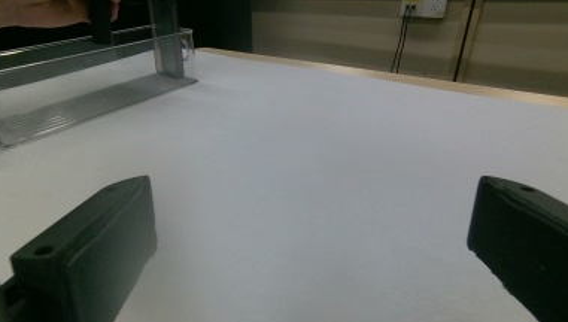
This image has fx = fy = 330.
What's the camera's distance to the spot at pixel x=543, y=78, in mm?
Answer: roughly 1248 mm
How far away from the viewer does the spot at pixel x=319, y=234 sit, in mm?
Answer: roughly 203 mm
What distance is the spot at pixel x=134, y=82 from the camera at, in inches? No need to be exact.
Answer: roughly 16 in
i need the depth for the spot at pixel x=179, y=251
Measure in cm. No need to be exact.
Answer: roughly 20 cm
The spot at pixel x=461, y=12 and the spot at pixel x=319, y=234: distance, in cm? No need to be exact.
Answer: roughly 141 cm
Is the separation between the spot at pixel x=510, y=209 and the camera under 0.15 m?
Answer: yes
